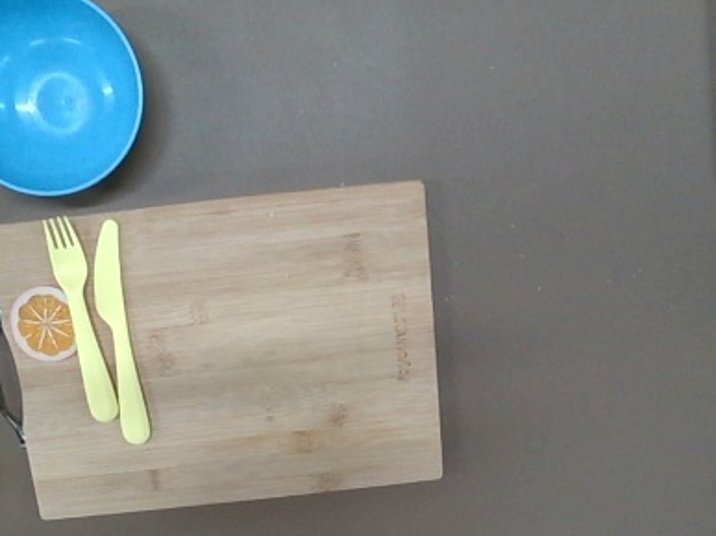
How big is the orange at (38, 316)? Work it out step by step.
Real size ≈ 5.7 cm
Edge pixels: (33, 287), (48, 361)
Apparent size = sqrt((48 - 33)^2 + (361 - 287)^2) = 76 px
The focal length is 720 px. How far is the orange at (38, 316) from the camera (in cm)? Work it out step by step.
Distance = focal length * real size / apparent size = 720 * 5.7 / 76 = 54.0 cm
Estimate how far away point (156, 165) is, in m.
0.535
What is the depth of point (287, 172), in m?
0.538
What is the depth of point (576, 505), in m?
0.600
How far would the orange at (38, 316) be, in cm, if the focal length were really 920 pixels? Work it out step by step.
Distance = focal length * real size / apparent size = 920 * 5.7 / 76 = 69.0 cm
